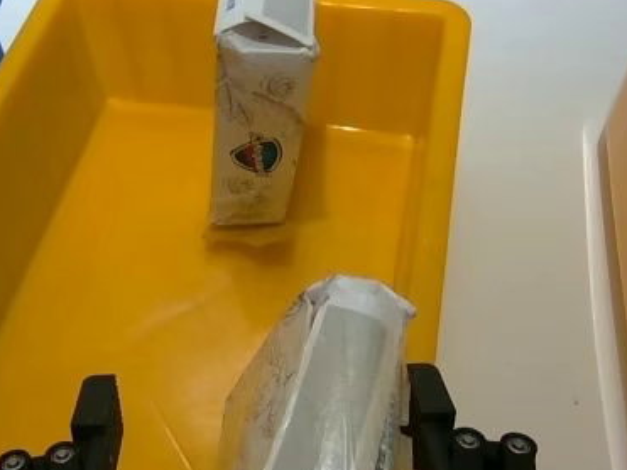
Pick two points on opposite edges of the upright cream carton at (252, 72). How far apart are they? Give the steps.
True size ~ 3.1 cm
Opposite edges: (217, 71), (312, 74)
Apparent size = sqrt((312 - 217)**2 + (74 - 71)**2) = 95 px
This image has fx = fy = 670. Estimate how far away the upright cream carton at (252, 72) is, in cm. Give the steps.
Depth = focal length * true size / apparent size = 670 * 3.1 / 95 = 21.9 cm
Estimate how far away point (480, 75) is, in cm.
34.0
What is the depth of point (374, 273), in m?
0.28
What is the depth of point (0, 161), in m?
0.26
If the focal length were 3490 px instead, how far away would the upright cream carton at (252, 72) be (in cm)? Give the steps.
Depth = focal length * true size / apparent size = 3490 * 3.1 / 95 = 113.9 cm
